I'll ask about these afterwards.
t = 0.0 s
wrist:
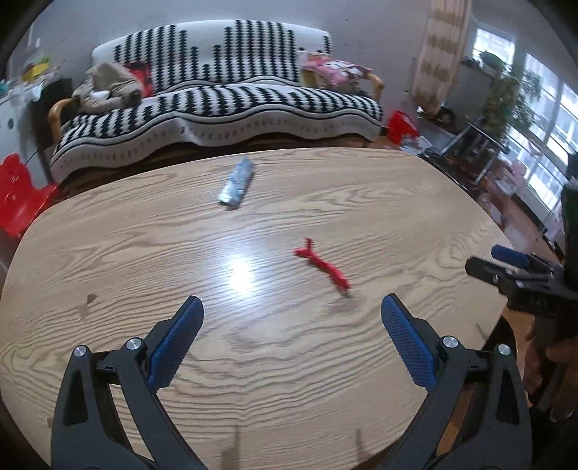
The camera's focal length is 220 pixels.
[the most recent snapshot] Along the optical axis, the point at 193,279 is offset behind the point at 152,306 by 1.3 in.
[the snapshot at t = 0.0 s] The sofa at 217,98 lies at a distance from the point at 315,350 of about 35.9 in.
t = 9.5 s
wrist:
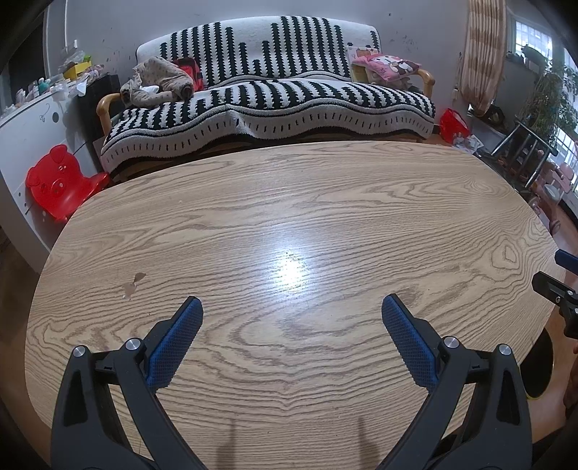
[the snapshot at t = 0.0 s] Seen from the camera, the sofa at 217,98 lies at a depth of 29.1 in.
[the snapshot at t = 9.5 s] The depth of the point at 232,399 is 5.8 in.
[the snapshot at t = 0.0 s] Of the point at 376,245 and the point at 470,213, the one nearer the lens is the point at 376,245.
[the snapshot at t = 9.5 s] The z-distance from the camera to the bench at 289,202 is 12.7 in.
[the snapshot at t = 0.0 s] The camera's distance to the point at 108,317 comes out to 7.0 in.
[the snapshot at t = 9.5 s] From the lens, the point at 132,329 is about 7.3 in away.
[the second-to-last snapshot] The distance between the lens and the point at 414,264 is 11.5 in.
